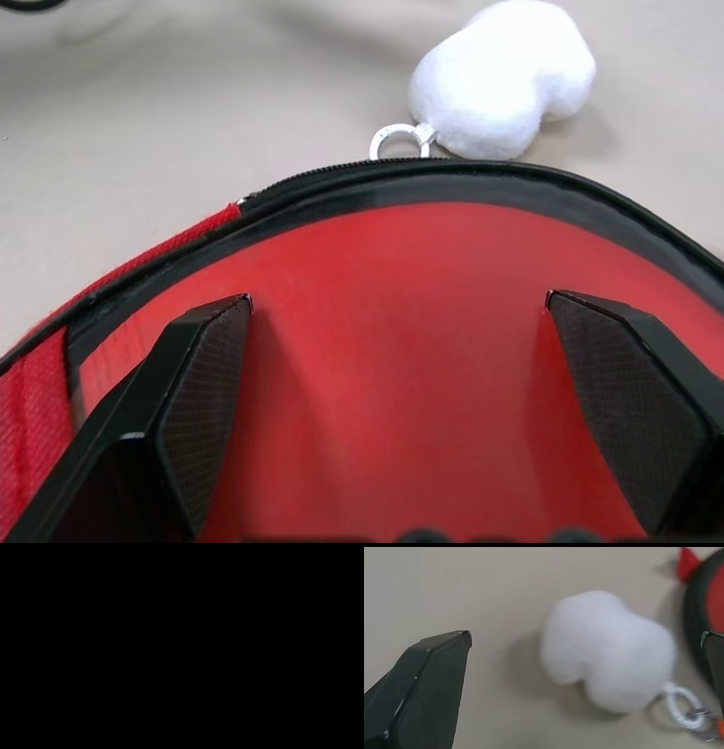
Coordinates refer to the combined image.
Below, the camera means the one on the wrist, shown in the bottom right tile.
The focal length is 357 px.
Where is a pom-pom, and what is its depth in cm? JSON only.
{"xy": [610, 650], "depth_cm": 17.0}
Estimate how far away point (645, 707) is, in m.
0.174
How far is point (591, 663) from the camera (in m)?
0.174
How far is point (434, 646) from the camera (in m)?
0.078
